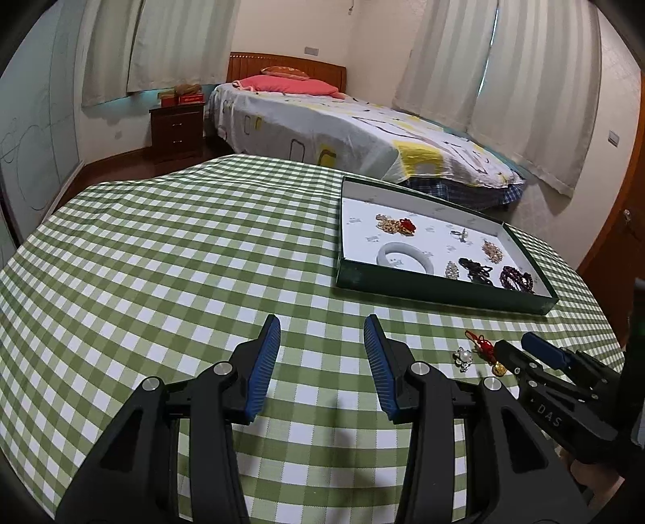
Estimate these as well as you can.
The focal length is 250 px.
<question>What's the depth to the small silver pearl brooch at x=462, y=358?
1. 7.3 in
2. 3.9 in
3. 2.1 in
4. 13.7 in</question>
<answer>1. 7.3 in</answer>
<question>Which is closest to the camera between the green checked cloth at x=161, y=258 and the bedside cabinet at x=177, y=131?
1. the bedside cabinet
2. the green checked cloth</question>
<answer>2. the green checked cloth</answer>
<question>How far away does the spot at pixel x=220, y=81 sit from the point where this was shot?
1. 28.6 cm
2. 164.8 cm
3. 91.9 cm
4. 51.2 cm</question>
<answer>2. 164.8 cm</answer>
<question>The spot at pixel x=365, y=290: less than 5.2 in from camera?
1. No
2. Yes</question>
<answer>1. No</answer>
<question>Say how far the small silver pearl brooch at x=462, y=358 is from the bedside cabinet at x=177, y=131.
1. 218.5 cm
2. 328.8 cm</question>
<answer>1. 218.5 cm</answer>
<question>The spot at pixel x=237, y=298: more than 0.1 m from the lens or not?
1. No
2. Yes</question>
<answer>2. Yes</answer>
